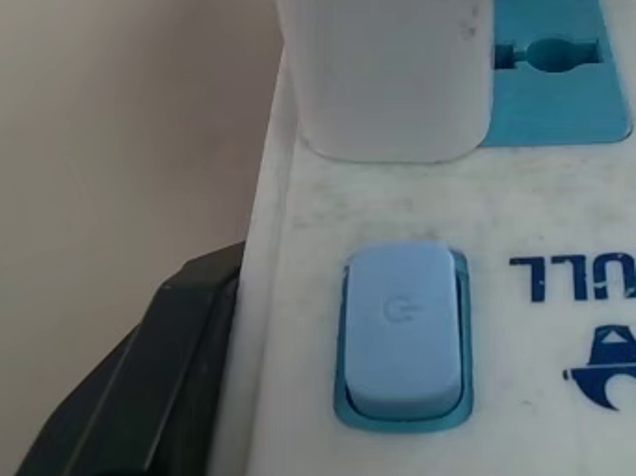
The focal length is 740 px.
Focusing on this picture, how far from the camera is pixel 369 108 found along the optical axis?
0.081m

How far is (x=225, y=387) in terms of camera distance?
0.246 feet

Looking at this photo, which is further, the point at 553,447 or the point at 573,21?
the point at 573,21

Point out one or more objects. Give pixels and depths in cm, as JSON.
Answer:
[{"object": "blue socket panel", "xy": [560, 88], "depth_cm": 9.0}, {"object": "pale blue switch", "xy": [406, 335], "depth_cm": 7.0}]

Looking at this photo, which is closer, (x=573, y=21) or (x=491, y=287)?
(x=491, y=287)

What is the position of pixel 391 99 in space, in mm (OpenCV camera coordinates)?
(8, -15, 80)

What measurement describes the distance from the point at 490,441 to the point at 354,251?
2.5cm

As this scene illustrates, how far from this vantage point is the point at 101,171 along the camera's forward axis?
0.136 meters

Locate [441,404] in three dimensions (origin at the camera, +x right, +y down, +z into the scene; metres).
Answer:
(0.011, 0.015, 0.067)

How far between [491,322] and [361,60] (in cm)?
3.0

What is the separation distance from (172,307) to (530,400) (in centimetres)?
3.8

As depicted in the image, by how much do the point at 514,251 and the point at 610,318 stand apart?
0.040ft

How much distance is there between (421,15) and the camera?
71 millimetres

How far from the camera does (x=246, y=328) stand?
78mm

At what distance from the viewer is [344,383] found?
0.070m

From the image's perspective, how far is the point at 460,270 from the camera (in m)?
0.077

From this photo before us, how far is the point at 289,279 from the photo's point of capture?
8.0cm

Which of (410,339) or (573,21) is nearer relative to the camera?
(410,339)
